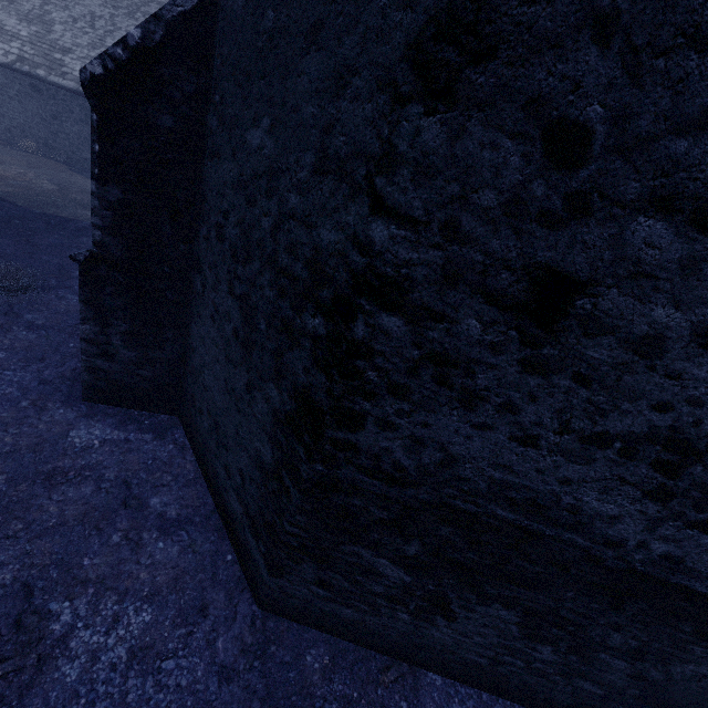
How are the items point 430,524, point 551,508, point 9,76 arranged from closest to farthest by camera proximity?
point 551,508 < point 430,524 < point 9,76

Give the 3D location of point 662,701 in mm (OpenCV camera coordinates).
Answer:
(3344, 3776, 3842)

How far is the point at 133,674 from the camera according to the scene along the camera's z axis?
300cm

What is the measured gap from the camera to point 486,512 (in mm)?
2504

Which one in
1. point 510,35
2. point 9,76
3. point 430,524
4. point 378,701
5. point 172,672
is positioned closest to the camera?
point 510,35

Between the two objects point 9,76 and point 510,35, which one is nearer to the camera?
point 510,35

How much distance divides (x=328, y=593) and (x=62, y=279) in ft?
27.7

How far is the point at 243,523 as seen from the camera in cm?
376

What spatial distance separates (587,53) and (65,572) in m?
5.37

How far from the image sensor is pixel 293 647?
3.50 m

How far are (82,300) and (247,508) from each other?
331 centimetres

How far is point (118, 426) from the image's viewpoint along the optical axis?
16.4ft

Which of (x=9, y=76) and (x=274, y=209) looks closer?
(x=274, y=209)

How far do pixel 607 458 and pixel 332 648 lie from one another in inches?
129

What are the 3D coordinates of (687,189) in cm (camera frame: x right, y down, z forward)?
(142, -70, 150)

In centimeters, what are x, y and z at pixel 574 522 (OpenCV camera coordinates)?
(149, 114, 239)

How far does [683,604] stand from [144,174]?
6.05 m

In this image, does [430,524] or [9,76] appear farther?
[9,76]

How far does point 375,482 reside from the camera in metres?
2.59

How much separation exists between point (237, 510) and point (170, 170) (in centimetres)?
373

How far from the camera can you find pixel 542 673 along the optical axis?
3312 millimetres

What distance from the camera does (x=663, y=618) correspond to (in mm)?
2670

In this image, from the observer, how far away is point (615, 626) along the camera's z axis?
2.81 metres
